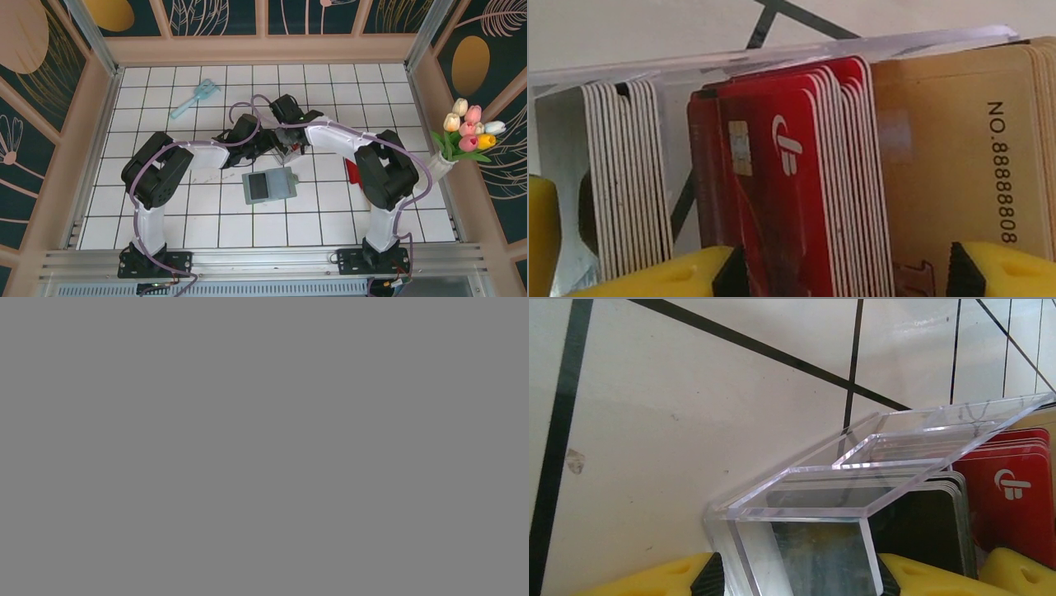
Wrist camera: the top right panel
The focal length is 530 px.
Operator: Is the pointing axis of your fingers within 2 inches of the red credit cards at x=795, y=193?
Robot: Yes
